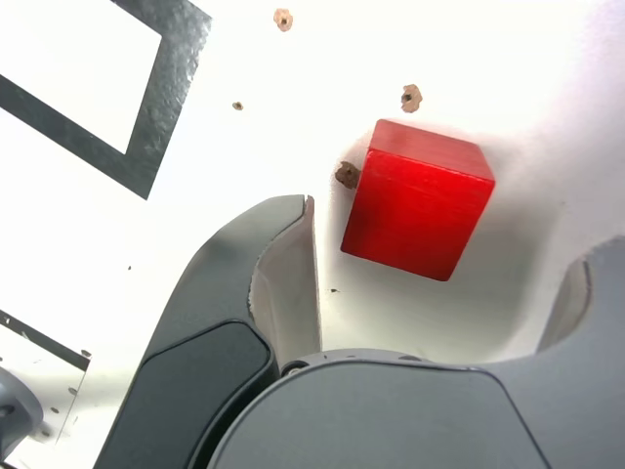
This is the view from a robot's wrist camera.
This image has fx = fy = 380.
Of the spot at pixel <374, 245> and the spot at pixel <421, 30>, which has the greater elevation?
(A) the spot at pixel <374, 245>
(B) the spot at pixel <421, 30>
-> (A)
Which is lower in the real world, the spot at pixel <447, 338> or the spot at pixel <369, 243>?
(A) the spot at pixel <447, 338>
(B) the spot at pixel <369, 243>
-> (A)
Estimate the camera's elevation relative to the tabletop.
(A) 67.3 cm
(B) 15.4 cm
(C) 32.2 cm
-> (B)
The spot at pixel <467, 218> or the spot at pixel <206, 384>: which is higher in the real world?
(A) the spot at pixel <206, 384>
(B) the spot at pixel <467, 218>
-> (A)
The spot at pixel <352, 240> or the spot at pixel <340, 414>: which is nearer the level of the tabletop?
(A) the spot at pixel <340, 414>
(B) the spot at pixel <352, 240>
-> (B)
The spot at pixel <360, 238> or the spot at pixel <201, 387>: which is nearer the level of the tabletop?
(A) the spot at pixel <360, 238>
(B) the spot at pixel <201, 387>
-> (A)
